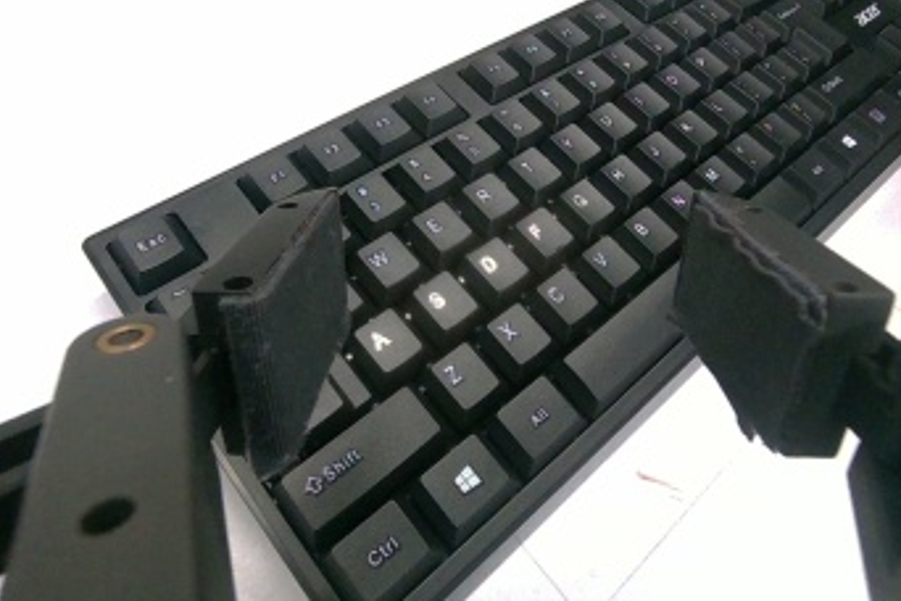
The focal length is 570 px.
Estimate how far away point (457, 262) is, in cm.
16.4
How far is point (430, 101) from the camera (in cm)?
18.8
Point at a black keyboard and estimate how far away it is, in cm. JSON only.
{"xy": [752, 85], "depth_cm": 21.5}
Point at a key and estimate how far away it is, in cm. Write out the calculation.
Pixel: (335, 486)
Edges: (293, 520), (430, 417)
Span in the image = √((430 - 293)² + (520 - 417)²) = 171 px
Actual span ≈ 3.7 cm
Depth = focal length · actual span / span in the image = 570 · 3.7 / 171 = 12.3 cm
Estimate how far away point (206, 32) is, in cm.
22.0
